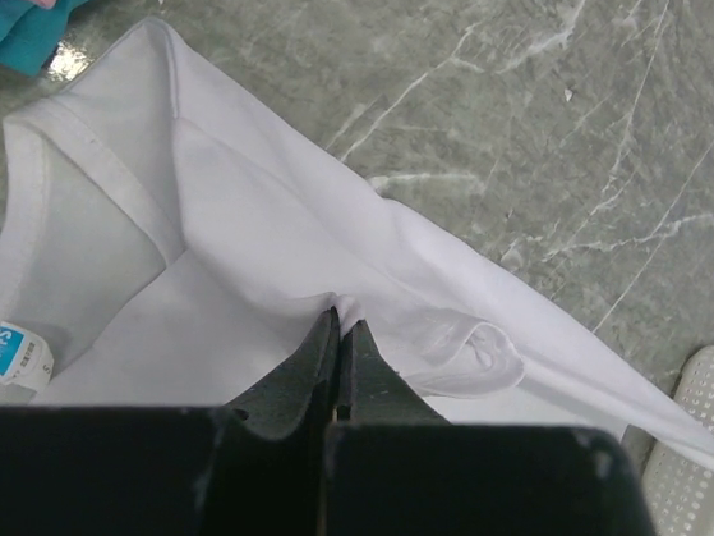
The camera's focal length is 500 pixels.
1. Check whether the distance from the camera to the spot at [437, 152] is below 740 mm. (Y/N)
Y
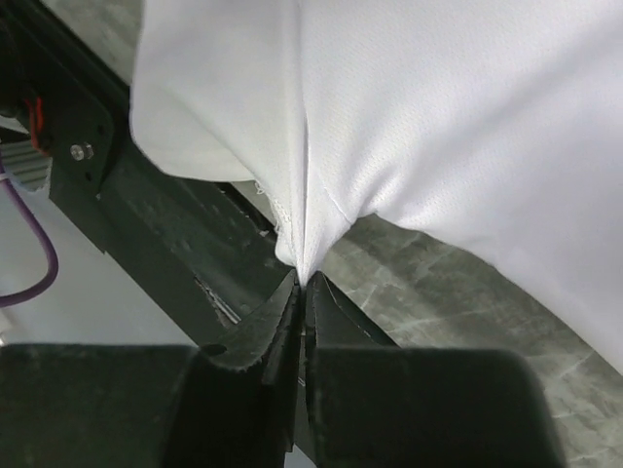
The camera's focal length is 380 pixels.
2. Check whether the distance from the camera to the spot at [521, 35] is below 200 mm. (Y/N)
Y
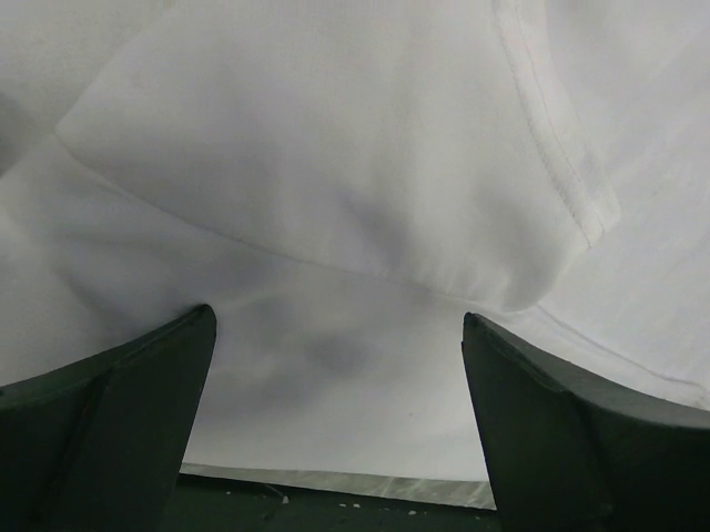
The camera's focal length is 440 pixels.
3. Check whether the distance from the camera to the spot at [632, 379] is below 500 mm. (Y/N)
Y
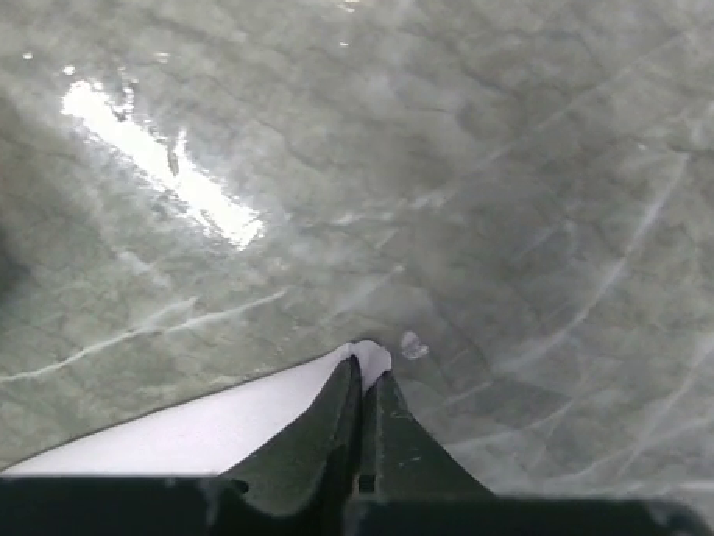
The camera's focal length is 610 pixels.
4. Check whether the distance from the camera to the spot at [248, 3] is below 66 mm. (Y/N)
N
